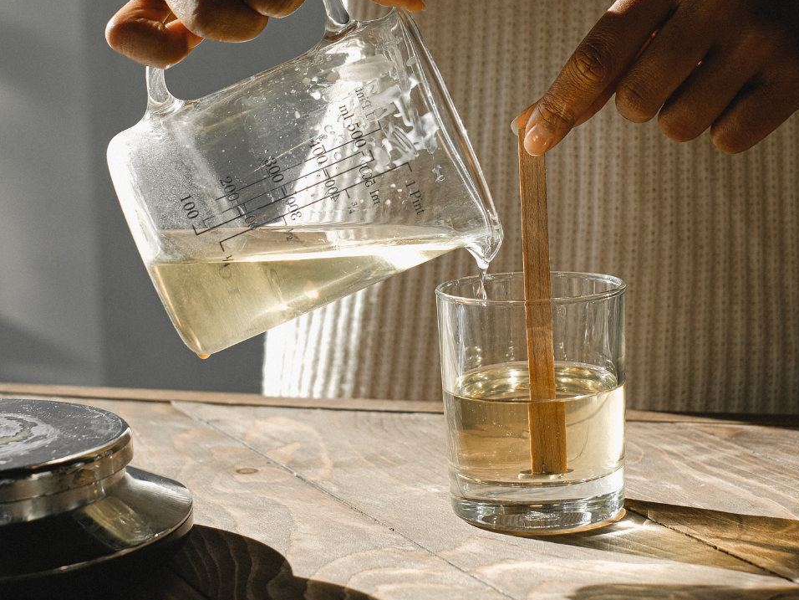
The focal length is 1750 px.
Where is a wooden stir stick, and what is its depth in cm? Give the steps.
Position in the image: (538, 320)
Endpoints: (521, 127), (548, 469)
Size in the image = √((548 - 521)² + (469 - 127)²) = 343 px
Actual size ≈ 11.3 cm
Depth = focal length · actual size / size in the image = 1750 · 11.3 / 343 = 57.7 cm
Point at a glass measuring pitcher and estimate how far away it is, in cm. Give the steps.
Position in the image: (300, 182)
Endpoints: (138, 247), (456, 118)
Size in the image = √((456 - 138)² + (247 - 118)²) = 343 px
Actual size ≈ 11.6 cm
Depth = focal length · actual size / size in the image = 1750 · 11.6 / 343 = 59.2 cm
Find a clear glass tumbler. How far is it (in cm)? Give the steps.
Position in the image: (508, 398)
Endpoints: (519, 274), (539, 534)
Size in the image = √((539 - 519)² + (534 - 274)²) = 261 px
Actual size ≈ 8.8 cm
Depth = focal length · actual size / size in the image = 1750 · 8.8 / 261 = 59.0 cm
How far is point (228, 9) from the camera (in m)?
0.607
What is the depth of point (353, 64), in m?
0.599
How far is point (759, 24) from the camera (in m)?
0.626
